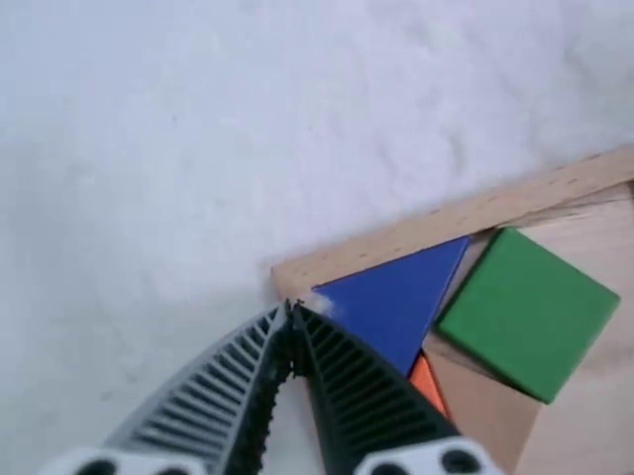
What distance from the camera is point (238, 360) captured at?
10.4 cm

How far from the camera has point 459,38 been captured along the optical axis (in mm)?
142

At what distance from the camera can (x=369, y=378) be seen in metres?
0.097

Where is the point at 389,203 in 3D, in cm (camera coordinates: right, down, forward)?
(2.3, -1.1, 13.8)

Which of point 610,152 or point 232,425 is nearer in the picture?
point 232,425

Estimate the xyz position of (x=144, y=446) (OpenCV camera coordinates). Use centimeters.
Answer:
(-3.0, 3.6, 7.9)

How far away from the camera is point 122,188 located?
14.8 cm

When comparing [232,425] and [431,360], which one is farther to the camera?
[431,360]

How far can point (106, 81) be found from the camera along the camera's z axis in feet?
0.500

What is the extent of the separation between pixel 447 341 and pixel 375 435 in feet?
0.172

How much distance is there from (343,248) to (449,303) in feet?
0.111

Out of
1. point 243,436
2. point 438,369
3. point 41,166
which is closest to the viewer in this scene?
point 243,436

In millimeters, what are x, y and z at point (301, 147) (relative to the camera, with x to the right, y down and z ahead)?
(-5, -29, 143)

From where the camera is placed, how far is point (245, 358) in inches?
4.03

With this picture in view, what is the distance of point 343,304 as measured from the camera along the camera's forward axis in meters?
0.129

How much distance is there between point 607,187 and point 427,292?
0.061m

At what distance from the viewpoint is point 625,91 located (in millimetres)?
135

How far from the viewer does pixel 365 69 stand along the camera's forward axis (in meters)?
0.144

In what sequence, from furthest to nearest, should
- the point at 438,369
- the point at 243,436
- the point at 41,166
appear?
the point at 41,166 → the point at 438,369 → the point at 243,436

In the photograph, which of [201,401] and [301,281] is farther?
[301,281]

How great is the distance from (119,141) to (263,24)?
0.202 ft

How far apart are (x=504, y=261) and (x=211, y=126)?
99mm

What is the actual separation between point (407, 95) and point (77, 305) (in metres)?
0.125
